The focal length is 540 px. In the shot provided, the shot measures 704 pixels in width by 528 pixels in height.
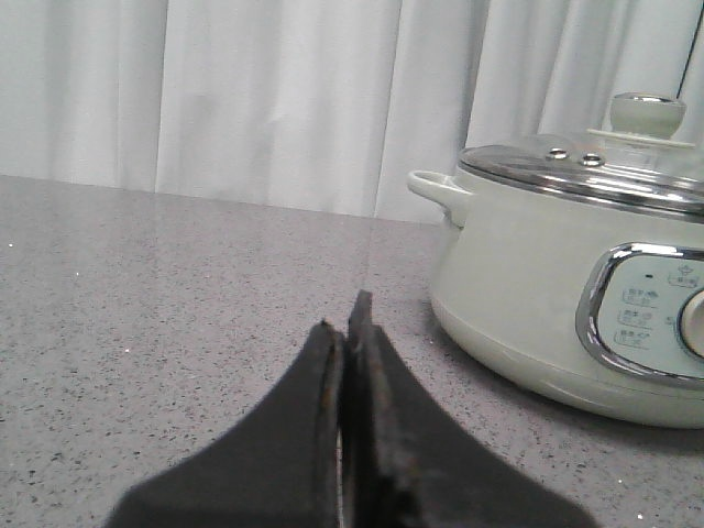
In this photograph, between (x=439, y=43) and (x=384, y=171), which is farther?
(x=384, y=171)

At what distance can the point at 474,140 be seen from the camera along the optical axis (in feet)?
2.501

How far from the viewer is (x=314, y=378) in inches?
3.76

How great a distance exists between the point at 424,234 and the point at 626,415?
1.428 feet

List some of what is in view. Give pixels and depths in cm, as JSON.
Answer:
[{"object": "steel-rimmed lid", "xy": [594, 169], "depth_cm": 30.8}, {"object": "pot", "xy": [550, 276], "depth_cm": 30.7}, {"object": "pale knob", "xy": [648, 113], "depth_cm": 35.9}]

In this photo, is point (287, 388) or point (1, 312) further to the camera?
point (1, 312)

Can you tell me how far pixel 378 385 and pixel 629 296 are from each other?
0.775 ft

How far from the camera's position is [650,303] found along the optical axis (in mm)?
280

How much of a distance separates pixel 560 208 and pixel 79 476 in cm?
27.1

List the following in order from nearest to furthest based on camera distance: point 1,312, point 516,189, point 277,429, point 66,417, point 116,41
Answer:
point 277,429
point 66,417
point 516,189
point 1,312
point 116,41

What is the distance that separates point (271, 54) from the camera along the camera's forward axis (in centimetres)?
73.2

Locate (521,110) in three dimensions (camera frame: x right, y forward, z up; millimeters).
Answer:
(237, 761, 181)

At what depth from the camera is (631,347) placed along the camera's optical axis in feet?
0.936

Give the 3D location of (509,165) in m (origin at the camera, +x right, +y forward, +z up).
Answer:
(0.097, 0.333, 0.046)

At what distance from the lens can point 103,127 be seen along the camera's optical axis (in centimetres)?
75.2

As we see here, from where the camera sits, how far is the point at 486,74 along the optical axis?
731 mm

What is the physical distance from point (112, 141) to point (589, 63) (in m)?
0.668

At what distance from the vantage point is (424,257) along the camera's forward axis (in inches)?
24.52
